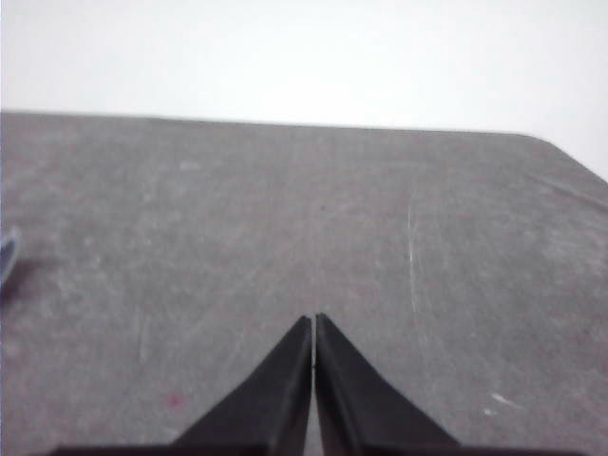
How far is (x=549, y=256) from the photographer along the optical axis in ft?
1.33

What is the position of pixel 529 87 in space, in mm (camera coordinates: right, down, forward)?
(350, -224, 696)

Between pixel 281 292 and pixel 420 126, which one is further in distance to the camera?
pixel 420 126

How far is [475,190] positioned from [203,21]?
455mm

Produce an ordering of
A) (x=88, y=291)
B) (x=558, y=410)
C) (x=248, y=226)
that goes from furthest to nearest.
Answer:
(x=248, y=226), (x=88, y=291), (x=558, y=410)

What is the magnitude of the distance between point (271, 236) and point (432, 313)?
0.17 metres

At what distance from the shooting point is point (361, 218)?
452 mm

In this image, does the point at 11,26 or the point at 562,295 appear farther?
the point at 11,26

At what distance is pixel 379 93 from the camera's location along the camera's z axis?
0.70m

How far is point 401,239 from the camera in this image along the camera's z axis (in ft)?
1.38

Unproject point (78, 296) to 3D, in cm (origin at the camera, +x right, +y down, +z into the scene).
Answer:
(-17.4, 5.2, 32.2)

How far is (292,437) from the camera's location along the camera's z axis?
82 millimetres

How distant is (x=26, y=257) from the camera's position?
36.0 centimetres

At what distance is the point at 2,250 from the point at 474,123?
0.67m

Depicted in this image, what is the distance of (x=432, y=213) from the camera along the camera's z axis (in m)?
0.47

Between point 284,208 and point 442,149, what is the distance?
314 mm

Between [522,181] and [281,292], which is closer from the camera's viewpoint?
[281,292]

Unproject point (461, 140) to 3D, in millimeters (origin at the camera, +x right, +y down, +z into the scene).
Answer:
(241, -140, 697)

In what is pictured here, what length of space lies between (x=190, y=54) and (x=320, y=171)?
29.4 cm

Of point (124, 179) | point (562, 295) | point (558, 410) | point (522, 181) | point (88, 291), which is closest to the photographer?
point (558, 410)

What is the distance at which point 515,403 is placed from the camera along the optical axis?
0.859 feet

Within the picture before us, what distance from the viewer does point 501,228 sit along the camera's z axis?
45.0 cm

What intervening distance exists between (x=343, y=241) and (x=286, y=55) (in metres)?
0.38
